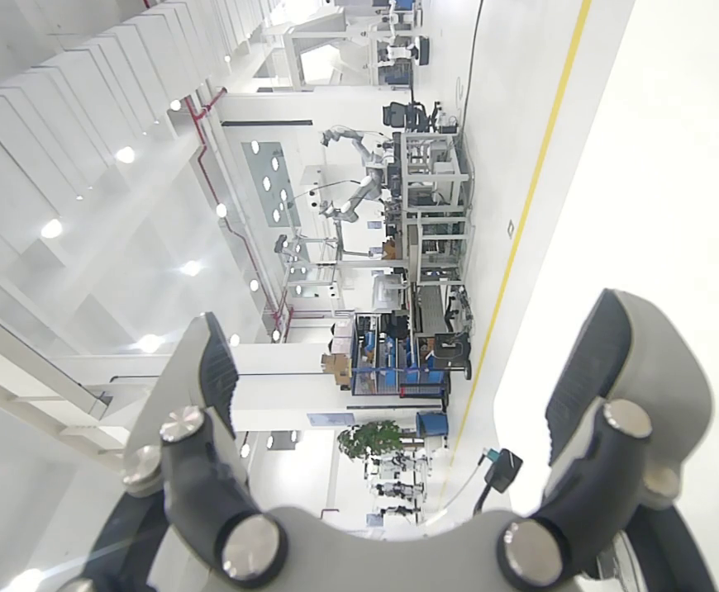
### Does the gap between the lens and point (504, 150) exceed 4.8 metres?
No.

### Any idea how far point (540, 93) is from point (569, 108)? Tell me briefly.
They're about 0.5 metres apart.

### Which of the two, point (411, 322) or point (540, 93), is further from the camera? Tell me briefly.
Point (411, 322) lies farther out.

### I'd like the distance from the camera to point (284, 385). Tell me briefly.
Roughly 6.3 metres from the viewpoint.

